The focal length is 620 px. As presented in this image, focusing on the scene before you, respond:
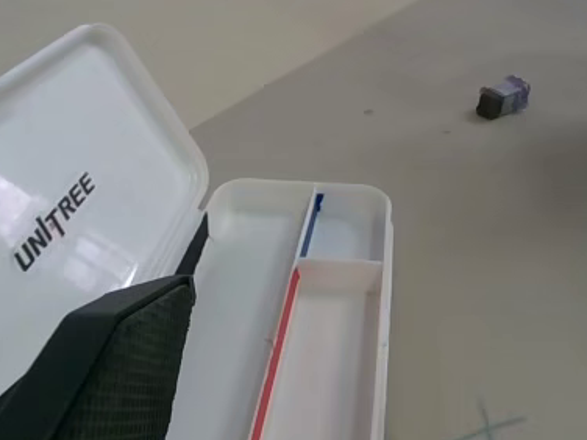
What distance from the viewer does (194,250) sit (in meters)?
0.27

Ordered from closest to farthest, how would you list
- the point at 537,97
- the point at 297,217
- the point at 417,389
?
the point at 417,389, the point at 297,217, the point at 537,97

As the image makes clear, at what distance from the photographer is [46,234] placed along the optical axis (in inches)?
7.68

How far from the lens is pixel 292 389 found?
208mm

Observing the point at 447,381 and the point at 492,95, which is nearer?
the point at 447,381

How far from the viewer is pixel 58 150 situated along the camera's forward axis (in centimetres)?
20.7

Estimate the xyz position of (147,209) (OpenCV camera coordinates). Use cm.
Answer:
(-5.4, -0.3, 24.0)

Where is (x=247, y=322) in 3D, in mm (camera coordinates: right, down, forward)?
(-17, 40, 239)

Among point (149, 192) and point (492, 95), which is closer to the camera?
point (149, 192)

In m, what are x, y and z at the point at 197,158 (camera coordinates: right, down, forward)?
(-0.041, -0.026, 0.274)

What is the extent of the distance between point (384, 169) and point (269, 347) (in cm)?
13.9

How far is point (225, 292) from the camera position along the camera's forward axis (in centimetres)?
25.4

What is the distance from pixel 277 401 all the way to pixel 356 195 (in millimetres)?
120

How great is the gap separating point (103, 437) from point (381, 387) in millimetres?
138

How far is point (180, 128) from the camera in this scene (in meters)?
0.27

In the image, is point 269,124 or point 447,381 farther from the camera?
point 269,124

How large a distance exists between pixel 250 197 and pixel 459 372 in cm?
13.8

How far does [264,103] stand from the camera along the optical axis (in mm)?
407

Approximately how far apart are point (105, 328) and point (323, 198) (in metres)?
0.22

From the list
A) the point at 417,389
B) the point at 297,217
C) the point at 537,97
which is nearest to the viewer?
the point at 417,389

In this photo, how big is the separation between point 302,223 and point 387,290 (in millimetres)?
71

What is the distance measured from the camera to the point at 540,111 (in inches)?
15.45

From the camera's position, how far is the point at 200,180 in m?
0.27
